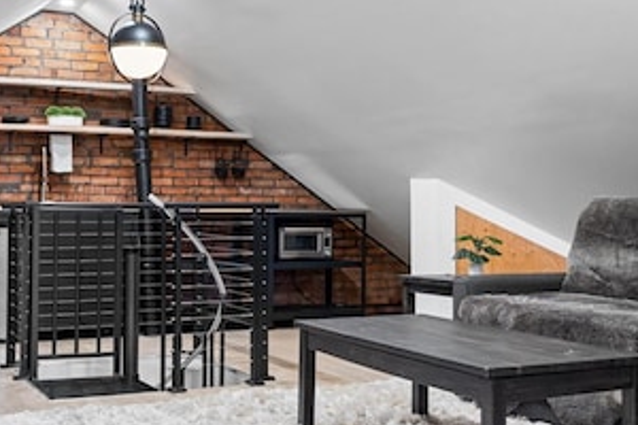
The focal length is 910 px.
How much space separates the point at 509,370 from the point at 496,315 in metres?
1.49

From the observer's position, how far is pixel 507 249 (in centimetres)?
794

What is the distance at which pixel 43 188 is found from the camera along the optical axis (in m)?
7.04

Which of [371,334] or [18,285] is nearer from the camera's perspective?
[371,334]

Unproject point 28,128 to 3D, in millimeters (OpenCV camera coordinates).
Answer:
(-2215, -640, 6831)

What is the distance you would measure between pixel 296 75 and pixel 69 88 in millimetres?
2074

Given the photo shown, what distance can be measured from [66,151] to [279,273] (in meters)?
2.03

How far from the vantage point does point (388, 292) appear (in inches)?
318

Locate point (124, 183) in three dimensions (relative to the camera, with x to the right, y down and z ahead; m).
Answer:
(-1.59, -0.23, 7.37)

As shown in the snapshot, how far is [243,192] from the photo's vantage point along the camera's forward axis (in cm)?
783

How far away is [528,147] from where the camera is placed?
5.23 m

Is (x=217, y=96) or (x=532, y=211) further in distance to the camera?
(x=217, y=96)

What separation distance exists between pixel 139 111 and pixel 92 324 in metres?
1.70

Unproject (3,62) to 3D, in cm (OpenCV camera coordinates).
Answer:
(-246, -117, 697)

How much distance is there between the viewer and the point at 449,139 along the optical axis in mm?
5632

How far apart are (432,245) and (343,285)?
1747 millimetres

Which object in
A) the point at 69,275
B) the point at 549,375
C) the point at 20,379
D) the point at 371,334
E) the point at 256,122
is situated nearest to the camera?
the point at 549,375

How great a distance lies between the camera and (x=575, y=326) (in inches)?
147

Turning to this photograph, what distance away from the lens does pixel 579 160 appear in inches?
199

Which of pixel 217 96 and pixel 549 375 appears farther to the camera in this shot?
pixel 217 96

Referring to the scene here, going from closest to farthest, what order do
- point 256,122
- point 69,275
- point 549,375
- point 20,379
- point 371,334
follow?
1. point 549,375
2. point 371,334
3. point 20,379
4. point 69,275
5. point 256,122

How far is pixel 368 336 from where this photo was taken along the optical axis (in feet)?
11.0

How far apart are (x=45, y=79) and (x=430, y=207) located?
3.14 m
